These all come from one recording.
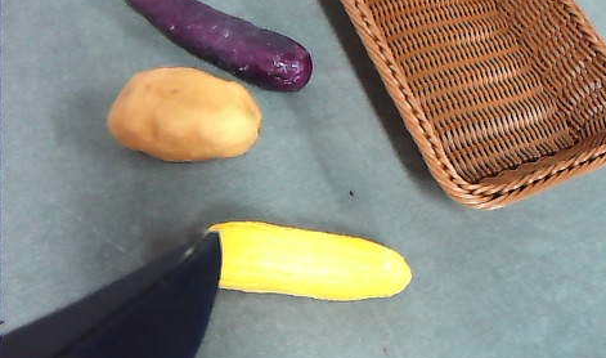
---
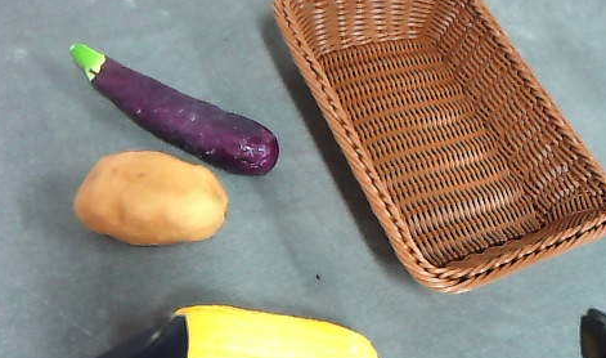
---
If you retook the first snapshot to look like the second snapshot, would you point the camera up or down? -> up
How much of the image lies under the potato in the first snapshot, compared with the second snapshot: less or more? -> more
